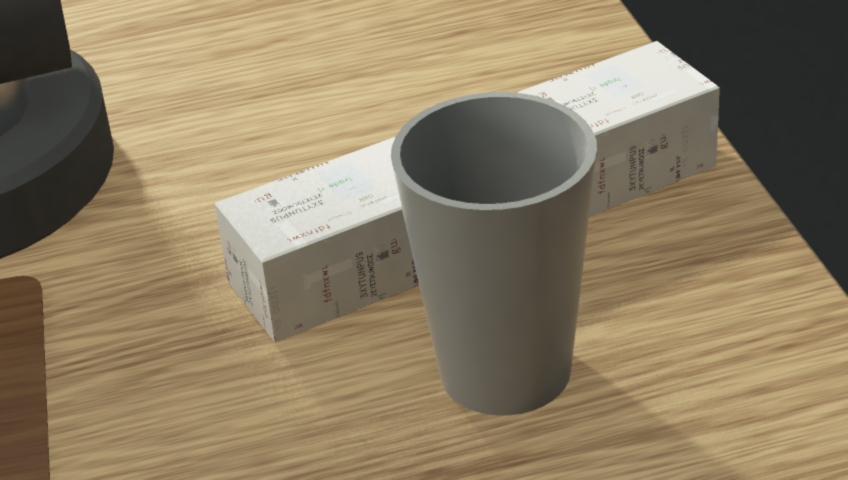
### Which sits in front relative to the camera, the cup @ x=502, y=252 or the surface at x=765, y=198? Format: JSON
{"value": "cup @ x=502, y=252"}

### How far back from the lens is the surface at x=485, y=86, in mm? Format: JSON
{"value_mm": 764}

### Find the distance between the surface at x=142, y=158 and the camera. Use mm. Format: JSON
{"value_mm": 738}

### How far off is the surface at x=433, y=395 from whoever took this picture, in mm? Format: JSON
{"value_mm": 611}

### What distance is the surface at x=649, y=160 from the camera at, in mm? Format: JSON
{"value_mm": 684}

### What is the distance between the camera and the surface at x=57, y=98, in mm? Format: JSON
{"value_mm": 714}

